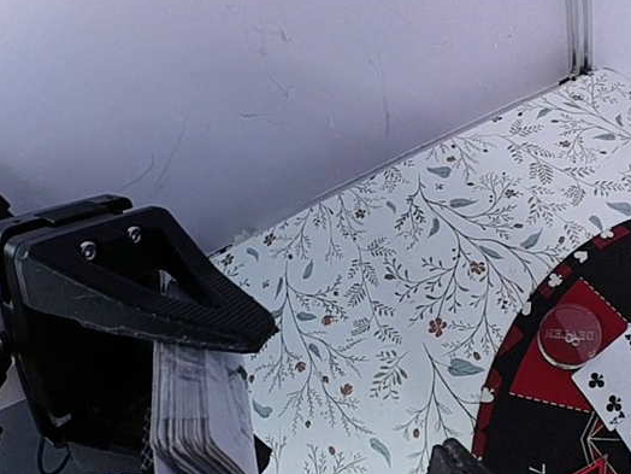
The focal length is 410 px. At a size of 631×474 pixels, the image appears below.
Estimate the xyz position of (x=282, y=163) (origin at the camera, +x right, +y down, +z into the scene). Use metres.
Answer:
(-0.046, -0.102, 0.563)

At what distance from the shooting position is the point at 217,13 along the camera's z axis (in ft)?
1.336

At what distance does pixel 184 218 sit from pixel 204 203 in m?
0.040

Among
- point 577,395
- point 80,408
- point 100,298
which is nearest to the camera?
point 100,298

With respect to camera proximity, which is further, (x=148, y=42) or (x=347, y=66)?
(x=347, y=66)

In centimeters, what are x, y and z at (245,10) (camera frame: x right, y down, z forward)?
(-7.8, -25.6, 41.2)

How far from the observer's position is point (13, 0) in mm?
316

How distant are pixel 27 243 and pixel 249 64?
0.409 meters

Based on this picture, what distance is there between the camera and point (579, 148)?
0.429 meters

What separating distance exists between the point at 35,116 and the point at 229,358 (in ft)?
1.553

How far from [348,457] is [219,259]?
0.317 m

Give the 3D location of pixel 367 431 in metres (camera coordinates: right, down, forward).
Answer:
(0.047, 0.172, 0.337)

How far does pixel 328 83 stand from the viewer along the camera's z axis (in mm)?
501

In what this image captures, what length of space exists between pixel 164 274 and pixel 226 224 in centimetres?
46.8

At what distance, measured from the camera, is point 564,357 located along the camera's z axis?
0.989 ft

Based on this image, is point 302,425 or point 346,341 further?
point 346,341

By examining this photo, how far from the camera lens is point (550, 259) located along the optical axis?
365 millimetres

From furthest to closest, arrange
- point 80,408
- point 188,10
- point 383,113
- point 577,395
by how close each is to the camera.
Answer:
1. point 383,113
2. point 188,10
3. point 577,395
4. point 80,408

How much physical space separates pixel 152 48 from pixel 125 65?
3.7 cm

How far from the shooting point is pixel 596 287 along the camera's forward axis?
12.83 inches

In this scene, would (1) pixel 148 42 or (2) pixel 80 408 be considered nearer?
(2) pixel 80 408

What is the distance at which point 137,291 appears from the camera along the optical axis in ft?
0.360

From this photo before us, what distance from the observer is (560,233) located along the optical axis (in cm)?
37.7
